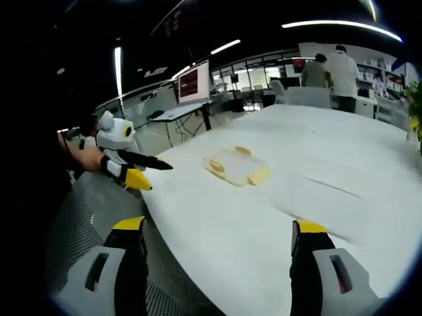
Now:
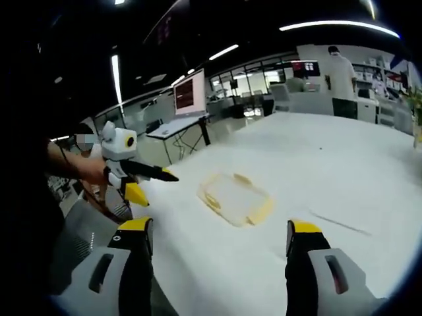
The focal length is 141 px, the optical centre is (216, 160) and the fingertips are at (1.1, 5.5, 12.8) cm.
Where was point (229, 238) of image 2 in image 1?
[233, 196]
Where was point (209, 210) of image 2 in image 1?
[213, 176]
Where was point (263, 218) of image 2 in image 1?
[263, 180]
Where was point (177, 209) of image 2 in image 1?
[182, 182]
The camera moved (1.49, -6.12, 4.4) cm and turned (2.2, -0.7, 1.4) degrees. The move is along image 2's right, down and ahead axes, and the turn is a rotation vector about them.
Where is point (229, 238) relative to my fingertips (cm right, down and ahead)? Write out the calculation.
Same point in image 1: (233, 196)
Lens distortion: too large to triangulate
Depth ≈ 22.9 cm
Right of the camera ≈ 2.5 cm
Down from the camera ≈ 14.3 cm
From the fingertips = (right, down, depth) − fingertips = (2.5, 14.3, 22.9) − (1.1, 5.5, 12.8) = (1.4, 8.8, 10.1) cm
If I closed now, would that point be between the fingertips? no
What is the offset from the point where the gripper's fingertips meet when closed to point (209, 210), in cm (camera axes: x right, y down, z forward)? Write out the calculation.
Same point in image 1: (213, 176)
Lens distortion: too large to triangulate
Depth ≈ 30.9 cm
Right of the camera ≈ -1.5 cm
Down from the camera ≈ 11.4 cm
From the fingertips = (right, down, depth) − fingertips = (-1.5, 11.4, 30.9) − (1.1, 5.5, 12.8) = (-2.6, 5.9, 18.1) cm
If I closed now, would that point be between the fingertips? no
